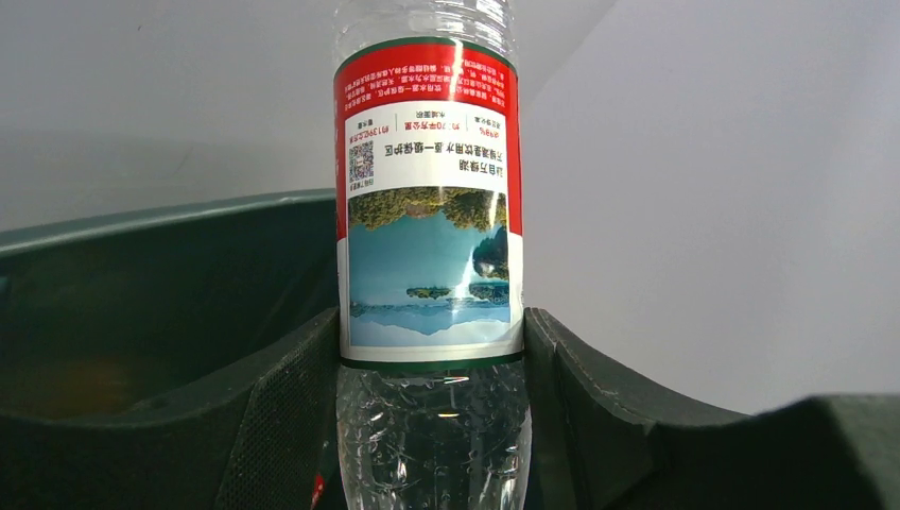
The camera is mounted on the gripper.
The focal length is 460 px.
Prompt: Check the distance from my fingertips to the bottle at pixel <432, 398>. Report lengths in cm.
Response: The bottle at pixel <432, 398> is 3.2 centimetres away.

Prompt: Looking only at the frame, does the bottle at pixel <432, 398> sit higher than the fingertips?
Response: No.

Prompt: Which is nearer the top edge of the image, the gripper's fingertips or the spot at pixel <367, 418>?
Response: The gripper's fingertips are closer to the top edge than the spot at pixel <367, 418>.

